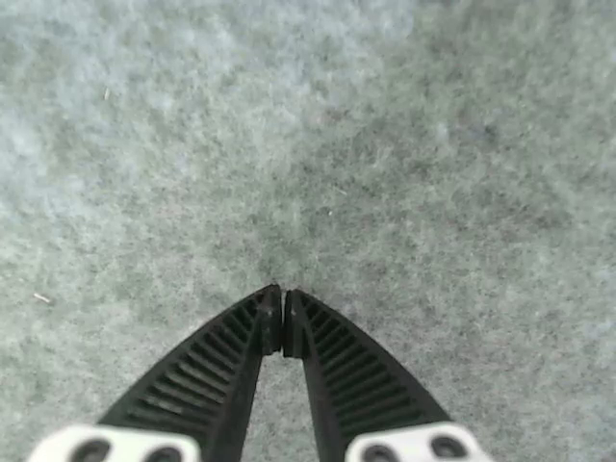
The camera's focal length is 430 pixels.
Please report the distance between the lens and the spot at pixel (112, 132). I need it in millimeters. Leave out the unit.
114
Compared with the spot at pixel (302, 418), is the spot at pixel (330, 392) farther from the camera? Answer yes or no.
No
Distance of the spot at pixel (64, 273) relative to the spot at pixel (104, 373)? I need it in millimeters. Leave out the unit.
33
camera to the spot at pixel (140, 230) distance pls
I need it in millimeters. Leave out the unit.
122
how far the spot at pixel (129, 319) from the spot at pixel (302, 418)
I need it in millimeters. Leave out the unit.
61
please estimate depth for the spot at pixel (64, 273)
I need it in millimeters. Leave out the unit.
124
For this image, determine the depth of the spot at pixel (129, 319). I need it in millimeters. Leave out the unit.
128
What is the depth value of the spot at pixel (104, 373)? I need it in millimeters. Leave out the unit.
133
